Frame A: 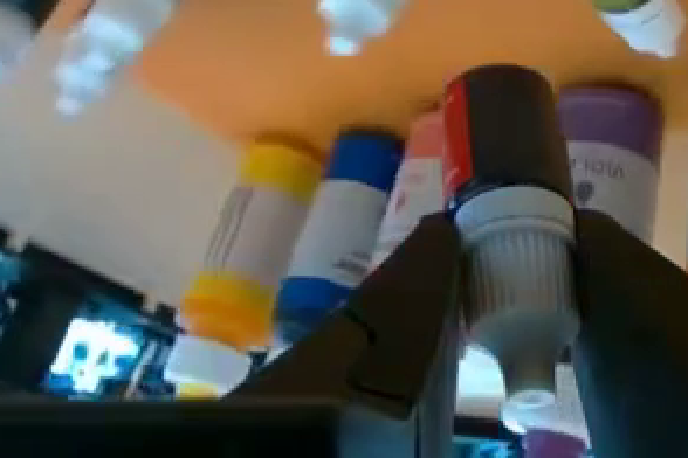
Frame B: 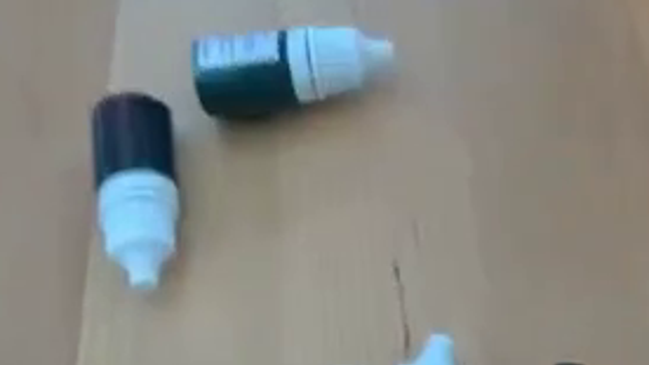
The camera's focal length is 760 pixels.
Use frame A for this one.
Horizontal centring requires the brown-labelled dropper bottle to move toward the left.
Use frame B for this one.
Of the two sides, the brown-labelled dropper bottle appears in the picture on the left.
